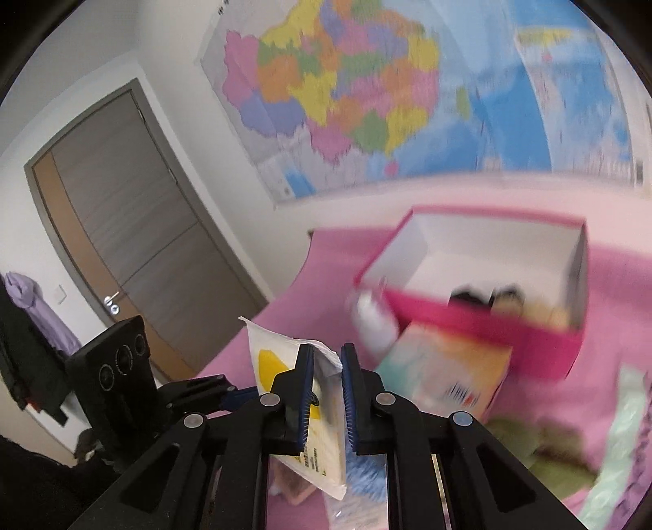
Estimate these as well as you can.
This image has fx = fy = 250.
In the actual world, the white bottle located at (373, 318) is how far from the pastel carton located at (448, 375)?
about 3.9 inches
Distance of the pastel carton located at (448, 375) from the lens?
about 7.9 inches
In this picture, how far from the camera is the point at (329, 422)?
about 5.0 inches
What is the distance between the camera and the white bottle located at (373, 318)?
about 10.3 inches
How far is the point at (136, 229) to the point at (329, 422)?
about 57.6 inches
